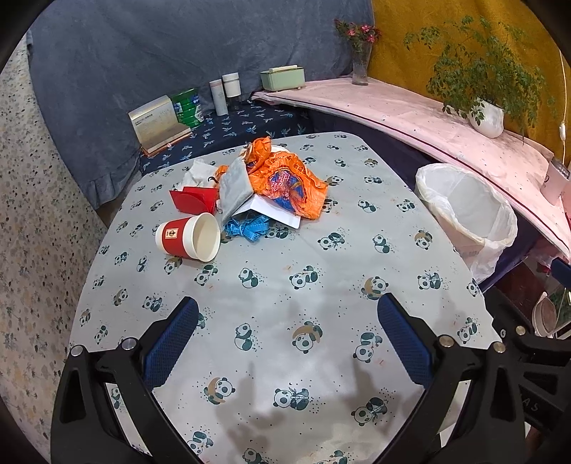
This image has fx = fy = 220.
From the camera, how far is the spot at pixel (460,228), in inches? 10.6 in, roughly.
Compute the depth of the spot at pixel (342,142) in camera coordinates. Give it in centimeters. Close to 52.4 cm.
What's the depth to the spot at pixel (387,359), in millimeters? Roughly 187 mm from the viewpoint.
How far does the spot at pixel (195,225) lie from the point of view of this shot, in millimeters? It's 270 mm away.
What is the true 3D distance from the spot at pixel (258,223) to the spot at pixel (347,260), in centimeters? Just about 13.6 cm.
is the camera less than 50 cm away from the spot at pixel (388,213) yes
